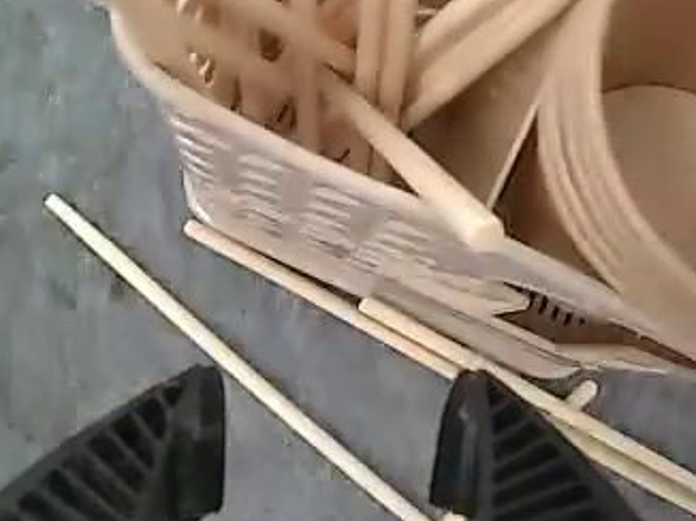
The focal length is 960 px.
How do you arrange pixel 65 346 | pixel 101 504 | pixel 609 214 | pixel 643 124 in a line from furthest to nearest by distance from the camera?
pixel 65 346 > pixel 643 124 > pixel 609 214 > pixel 101 504

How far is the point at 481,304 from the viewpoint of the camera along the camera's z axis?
0.235 meters

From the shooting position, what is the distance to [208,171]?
20.4 cm

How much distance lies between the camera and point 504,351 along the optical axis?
293 mm

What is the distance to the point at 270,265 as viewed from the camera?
0.996ft

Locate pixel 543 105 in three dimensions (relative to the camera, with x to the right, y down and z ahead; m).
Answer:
(0.033, -0.026, 0.163)

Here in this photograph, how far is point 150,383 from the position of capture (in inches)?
11.79

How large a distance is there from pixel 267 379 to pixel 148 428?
0.615 ft

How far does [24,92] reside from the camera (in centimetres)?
30.6

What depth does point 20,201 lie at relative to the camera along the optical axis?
301 mm

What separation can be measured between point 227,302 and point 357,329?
0.139 ft

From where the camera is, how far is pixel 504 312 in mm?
233

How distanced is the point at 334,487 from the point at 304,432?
1.9 cm

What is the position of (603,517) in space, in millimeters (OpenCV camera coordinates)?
(27, 27, 104)

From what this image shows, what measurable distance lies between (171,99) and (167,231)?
0.507 feet

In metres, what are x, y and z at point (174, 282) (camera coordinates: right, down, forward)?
(-0.055, 0.007, 0.303)

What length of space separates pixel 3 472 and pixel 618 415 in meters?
0.193

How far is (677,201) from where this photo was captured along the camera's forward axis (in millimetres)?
212

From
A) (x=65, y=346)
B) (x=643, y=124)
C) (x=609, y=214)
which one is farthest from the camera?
(x=65, y=346)

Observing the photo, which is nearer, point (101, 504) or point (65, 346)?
point (101, 504)

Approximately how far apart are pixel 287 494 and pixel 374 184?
0.547 ft

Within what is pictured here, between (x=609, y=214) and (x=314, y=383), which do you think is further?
(x=314, y=383)

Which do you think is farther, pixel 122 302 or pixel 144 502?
pixel 122 302
